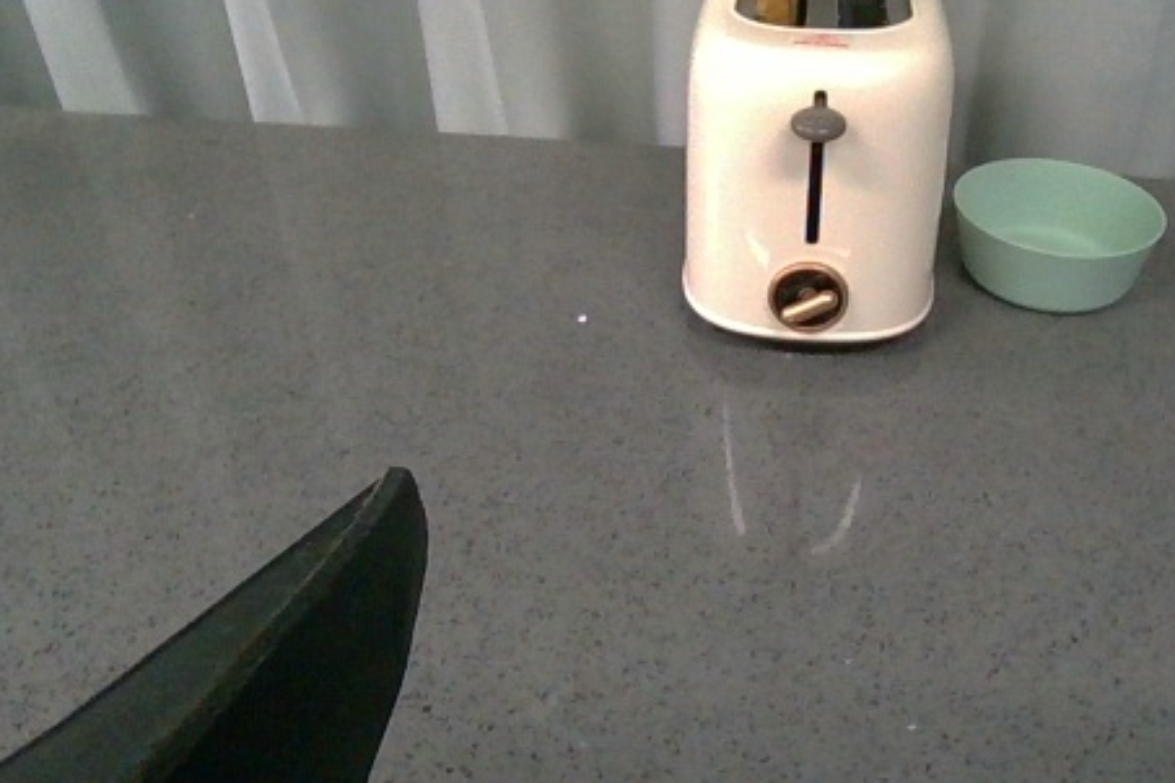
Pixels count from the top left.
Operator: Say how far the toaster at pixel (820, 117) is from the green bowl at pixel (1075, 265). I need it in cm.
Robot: ~18.7 cm
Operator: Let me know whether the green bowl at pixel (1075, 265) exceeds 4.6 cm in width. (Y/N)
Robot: Y
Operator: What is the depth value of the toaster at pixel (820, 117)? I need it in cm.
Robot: ~45.0 cm
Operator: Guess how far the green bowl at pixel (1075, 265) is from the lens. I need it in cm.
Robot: ~55.3 cm
